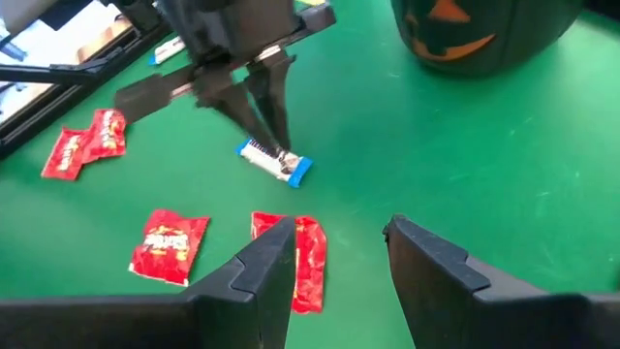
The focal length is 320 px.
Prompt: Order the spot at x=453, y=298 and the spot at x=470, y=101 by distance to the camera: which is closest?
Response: spot at x=453, y=298

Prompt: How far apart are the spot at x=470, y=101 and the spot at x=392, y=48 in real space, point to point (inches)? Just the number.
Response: 4.3

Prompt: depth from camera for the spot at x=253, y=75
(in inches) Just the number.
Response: 10.2

